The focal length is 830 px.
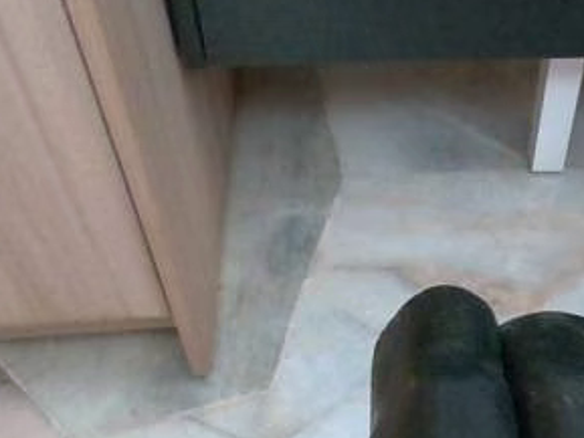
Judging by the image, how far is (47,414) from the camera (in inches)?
29.53

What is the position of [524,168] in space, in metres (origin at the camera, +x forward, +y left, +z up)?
(0.919, -0.265, 0.059)

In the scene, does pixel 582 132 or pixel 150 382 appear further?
pixel 582 132

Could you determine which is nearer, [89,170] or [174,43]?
[89,170]

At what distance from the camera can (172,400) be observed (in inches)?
29.38

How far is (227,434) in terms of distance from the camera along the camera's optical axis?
2.349ft

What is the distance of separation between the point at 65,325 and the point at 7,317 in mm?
44

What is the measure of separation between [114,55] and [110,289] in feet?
0.697

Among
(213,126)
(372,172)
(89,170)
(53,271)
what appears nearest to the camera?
(89,170)

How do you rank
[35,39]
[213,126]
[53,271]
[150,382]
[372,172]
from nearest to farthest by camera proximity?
[35,39] → [53,271] → [150,382] → [213,126] → [372,172]

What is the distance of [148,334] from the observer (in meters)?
0.799

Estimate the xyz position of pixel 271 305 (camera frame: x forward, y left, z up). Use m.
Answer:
(0.812, 0.018, -0.085)

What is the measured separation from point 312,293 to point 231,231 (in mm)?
121

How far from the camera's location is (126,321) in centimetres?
70.9

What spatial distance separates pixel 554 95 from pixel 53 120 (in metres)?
0.508

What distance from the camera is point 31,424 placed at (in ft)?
2.445

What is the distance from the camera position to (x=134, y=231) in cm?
62.1

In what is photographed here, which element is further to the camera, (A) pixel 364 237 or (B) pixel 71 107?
(A) pixel 364 237

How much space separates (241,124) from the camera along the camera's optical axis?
3.296ft

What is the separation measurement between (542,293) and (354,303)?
0.615ft

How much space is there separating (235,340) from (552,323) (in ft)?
2.314

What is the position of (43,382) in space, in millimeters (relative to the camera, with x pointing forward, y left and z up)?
(774, 219, -148)

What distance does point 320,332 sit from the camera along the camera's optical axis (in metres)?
0.785
